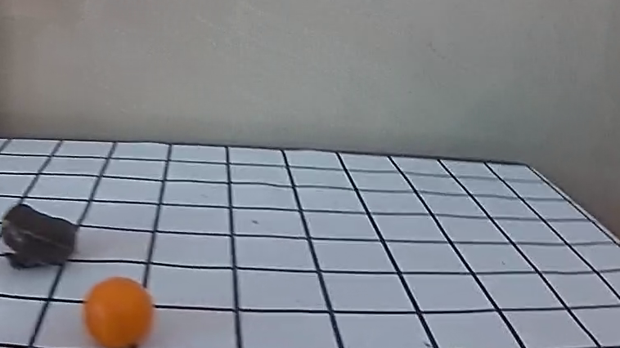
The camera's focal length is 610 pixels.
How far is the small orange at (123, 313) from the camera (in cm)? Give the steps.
Physical span ≈ 3.1 cm
Endpoints: (83, 313), (153, 313)
Span in the image = 153 - 83 = 70 px
Distance = focal length * physical span / span in the image = 610 * 3.1 / 70 = 27.0 cm
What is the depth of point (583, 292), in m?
0.33
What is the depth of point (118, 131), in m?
0.55
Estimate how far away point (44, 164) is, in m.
0.46
